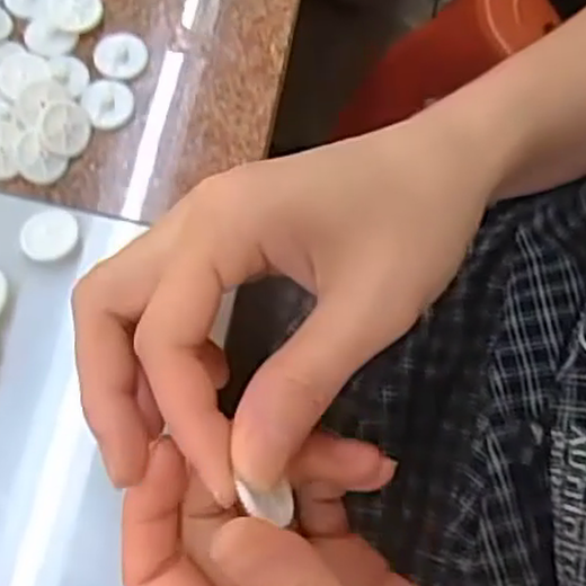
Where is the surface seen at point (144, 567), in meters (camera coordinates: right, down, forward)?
(-0.043, 0.077, 0.236)

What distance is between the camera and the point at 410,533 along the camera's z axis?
1.248 feet

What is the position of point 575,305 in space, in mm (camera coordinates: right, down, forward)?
(111, 3, 338)

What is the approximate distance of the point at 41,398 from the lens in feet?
0.92

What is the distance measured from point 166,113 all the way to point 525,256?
0.542 ft

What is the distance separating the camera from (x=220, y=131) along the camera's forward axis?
0.32 m

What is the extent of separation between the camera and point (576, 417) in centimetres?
27.4

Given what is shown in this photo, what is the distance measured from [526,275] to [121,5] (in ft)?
0.68

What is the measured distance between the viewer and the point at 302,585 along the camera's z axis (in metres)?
0.21

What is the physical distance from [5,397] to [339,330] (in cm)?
13.0

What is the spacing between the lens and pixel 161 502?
0.772 ft

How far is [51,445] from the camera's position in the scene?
27.9 cm

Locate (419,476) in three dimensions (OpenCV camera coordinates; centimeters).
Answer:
(5.5, 8.1, 38.4)

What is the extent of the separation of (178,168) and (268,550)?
157 millimetres

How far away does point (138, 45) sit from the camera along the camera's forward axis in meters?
0.32

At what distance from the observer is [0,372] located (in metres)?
0.28

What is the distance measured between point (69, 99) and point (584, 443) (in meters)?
0.22
